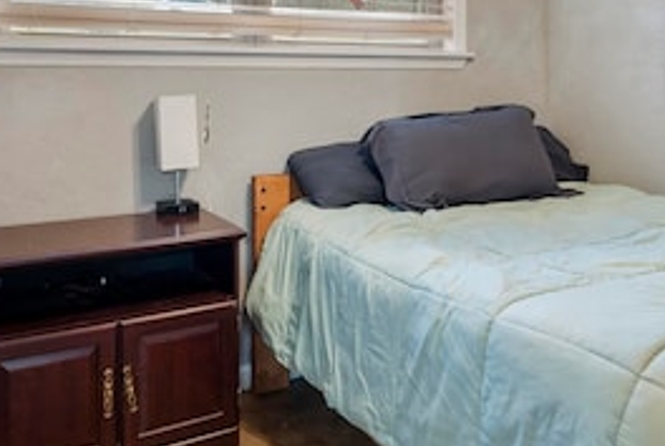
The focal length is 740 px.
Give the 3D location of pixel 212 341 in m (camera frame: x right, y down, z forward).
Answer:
(-0.33, 0.33, 2.32)

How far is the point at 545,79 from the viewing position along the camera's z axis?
330 cm

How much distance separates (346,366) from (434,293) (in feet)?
1.45

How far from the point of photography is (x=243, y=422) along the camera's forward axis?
8.80ft

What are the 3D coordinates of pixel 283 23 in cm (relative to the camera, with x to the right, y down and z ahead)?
(-18, -76, 278)

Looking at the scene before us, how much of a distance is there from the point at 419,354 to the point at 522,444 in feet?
1.27

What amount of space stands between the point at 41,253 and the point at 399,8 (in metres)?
1.67

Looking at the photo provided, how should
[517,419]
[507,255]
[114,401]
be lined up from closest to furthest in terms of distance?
[517,419] < [507,255] < [114,401]

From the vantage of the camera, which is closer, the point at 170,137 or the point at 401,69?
the point at 170,137

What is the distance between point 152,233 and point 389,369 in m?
0.90

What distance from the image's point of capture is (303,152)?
2787 millimetres

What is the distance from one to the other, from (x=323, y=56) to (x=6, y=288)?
1.29m

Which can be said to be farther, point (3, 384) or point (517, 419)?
point (3, 384)

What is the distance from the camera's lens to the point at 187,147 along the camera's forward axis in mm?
2530

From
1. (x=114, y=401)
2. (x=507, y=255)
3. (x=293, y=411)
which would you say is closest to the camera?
(x=507, y=255)

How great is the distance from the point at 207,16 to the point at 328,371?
133 centimetres

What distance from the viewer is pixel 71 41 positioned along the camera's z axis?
2470mm

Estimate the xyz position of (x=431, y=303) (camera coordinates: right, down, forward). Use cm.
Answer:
(23, 18, 171)

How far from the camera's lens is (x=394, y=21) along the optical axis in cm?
299

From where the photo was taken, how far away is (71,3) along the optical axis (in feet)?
8.18

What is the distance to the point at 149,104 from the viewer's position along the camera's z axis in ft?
8.55

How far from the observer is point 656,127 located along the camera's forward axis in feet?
9.00

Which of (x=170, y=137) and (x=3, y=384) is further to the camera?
(x=170, y=137)
